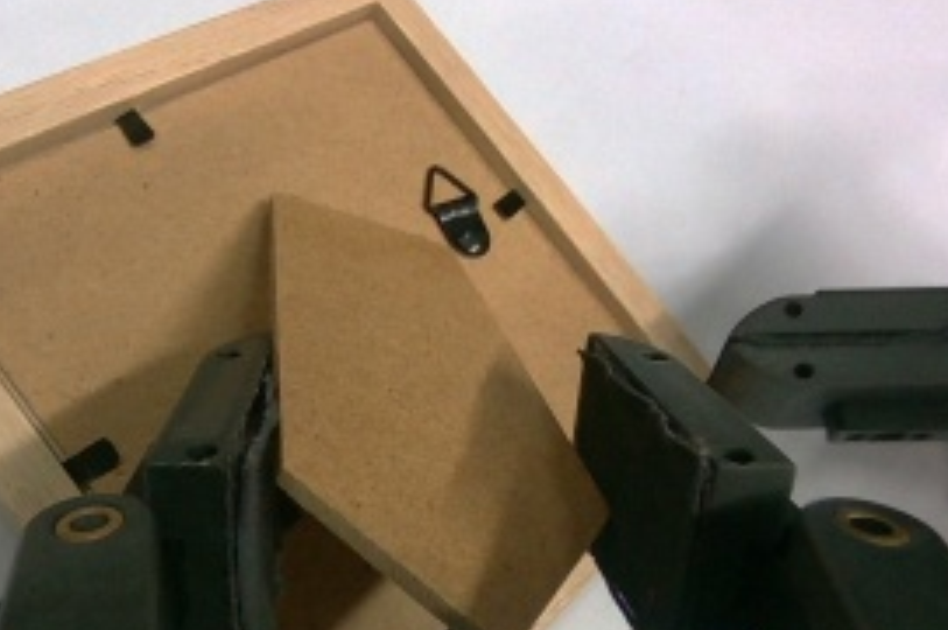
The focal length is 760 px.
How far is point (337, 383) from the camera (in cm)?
8.5
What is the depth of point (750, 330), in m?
0.133
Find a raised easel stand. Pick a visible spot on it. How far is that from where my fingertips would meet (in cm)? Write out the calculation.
Where the fingertips would meet: at (428, 422), depth ≈ 11.4 cm
Raised easel stand: at (418, 425), depth ≈ 8.4 cm
Forward = object depth - fingertip depth = 8.4 - 11.4 = -3.0 cm
Right of the fingertips ≈ -0.4 cm
Down from the fingertips ≈ -0.2 cm
Straight-line distance = sqrt(forward^2 + right^2 + down^2) = sqrt((-3.0)^2 + (-0.4)^2 + (-0.2)^2) = 3.0 cm
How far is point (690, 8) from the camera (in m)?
0.248
